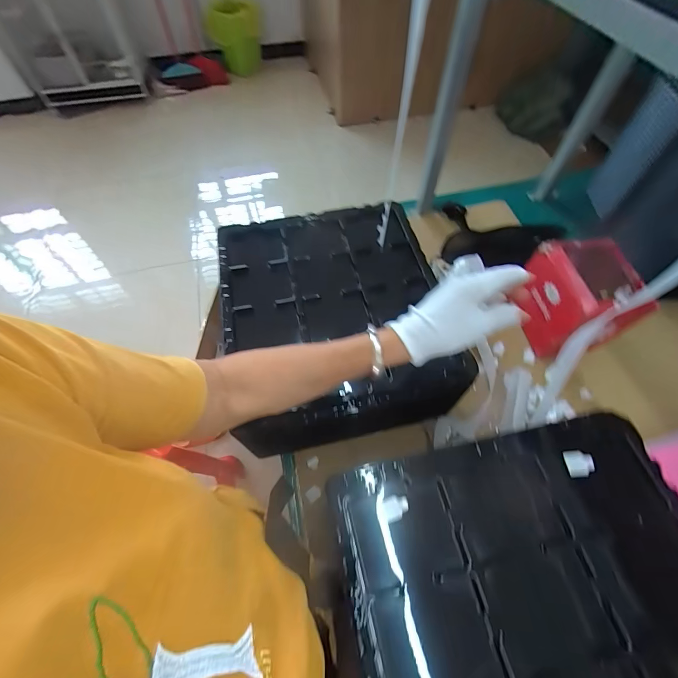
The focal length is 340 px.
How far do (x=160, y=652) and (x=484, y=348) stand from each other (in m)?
0.524

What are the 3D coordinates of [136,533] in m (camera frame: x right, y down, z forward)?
(-0.105, 0.101, 0.176)

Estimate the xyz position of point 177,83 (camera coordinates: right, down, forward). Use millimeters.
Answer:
(-1040, -1645, 2187)

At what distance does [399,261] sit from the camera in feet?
1.830

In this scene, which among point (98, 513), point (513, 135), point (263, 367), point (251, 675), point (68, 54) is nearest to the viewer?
point (98, 513)

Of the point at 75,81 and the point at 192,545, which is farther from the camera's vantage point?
the point at 75,81

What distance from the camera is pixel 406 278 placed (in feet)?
1.793

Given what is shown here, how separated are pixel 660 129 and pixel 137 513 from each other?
102.1 centimetres

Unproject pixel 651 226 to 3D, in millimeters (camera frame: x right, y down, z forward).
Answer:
(738, -267, 804)

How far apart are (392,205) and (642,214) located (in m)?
0.657

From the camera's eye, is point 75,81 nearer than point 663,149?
No

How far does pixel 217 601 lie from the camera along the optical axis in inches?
8.01

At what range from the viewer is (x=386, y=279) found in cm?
54.7

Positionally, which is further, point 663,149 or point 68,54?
point 68,54

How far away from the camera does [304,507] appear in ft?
1.696

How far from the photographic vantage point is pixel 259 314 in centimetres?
51.6

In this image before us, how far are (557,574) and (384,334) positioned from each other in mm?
273

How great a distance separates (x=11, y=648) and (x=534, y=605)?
376 millimetres

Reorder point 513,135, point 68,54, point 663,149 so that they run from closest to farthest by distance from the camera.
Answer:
point 663,149 → point 68,54 → point 513,135

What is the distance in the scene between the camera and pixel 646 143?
0.705 metres

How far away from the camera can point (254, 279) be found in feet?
1.798

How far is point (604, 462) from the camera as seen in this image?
347mm

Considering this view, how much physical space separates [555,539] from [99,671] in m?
0.362
